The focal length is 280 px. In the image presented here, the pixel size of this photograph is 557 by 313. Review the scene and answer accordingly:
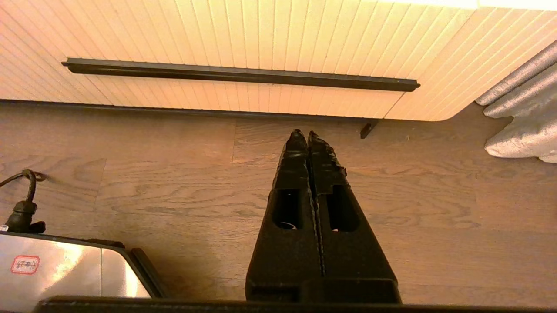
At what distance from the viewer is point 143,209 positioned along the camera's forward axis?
0.598m

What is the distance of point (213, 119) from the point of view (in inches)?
26.98

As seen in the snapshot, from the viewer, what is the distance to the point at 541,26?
14.28 inches

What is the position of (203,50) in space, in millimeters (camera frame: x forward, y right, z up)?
(420, -113, 160)

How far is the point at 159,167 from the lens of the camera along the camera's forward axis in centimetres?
63.3

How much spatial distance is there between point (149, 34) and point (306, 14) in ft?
0.707

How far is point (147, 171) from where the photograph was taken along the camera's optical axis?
62.8 centimetres

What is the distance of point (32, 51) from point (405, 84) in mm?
593

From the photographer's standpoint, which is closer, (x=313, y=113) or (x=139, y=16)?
(x=139, y=16)

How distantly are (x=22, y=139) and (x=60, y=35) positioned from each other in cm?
39.5

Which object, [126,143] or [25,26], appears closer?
[25,26]

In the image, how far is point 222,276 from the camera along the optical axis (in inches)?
23.25

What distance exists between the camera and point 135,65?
1.463 ft

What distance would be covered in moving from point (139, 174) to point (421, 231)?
2.155 feet

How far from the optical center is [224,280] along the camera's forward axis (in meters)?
0.589

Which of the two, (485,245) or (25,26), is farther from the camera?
(485,245)

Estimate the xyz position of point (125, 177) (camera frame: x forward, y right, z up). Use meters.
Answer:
(0.621, -0.341, -0.044)
